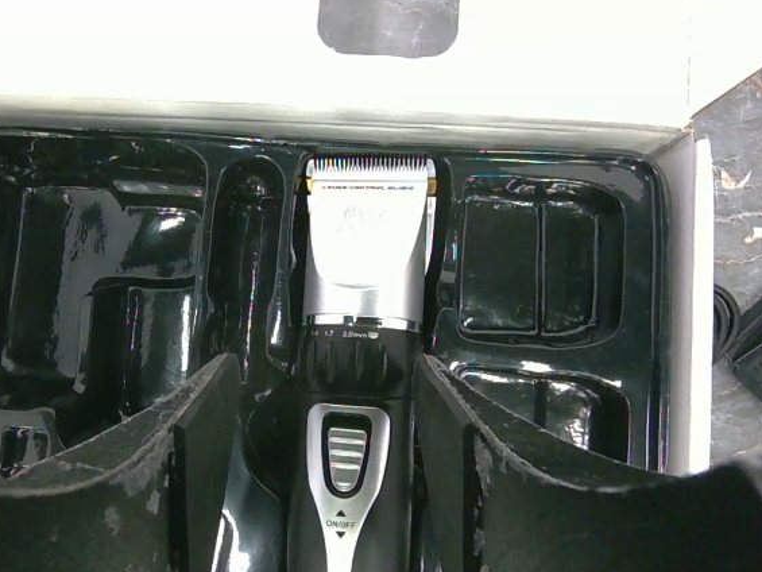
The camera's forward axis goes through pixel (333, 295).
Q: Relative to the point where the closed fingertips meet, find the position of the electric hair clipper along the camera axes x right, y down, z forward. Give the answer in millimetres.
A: (14, -39, 27)
